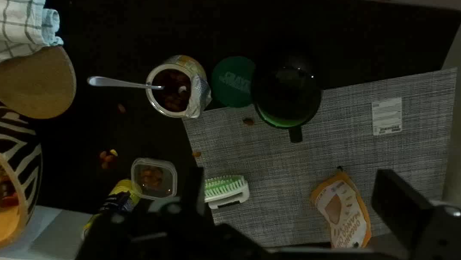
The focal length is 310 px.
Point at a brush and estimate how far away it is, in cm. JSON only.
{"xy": [229, 191], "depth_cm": 59.1}
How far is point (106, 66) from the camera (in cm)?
54.3
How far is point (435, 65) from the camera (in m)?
0.468
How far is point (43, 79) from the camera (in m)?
0.561
